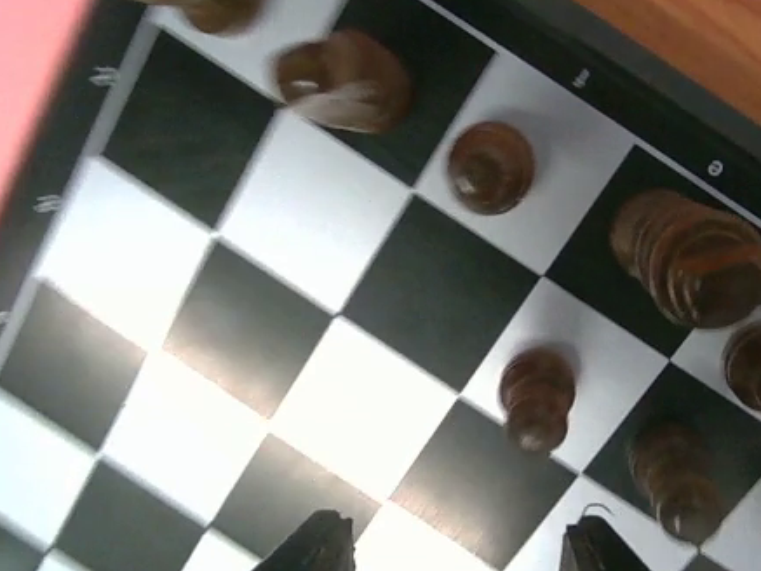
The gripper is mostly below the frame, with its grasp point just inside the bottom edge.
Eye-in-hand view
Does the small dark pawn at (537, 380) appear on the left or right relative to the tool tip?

right

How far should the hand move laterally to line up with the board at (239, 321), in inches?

2.0 in to the left

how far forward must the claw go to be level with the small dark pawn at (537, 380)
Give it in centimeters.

around 4.3 cm

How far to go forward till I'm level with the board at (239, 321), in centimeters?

around 6.2 cm

